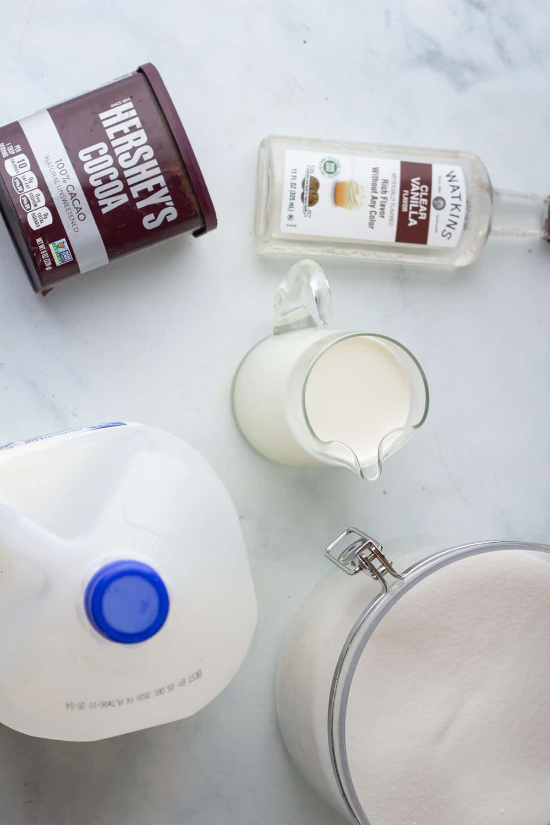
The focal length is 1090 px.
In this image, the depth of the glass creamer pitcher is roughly 0.598 meters.
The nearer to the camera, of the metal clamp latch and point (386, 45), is the metal clamp latch.
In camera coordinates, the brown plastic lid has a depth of 0.612 meters.
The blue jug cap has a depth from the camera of 0.484 meters.
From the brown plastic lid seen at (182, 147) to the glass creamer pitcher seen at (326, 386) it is 0.157 meters.
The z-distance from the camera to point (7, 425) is 0.651 meters.
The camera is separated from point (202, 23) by 0.676 meters.
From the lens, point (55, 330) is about 0.658 meters away.
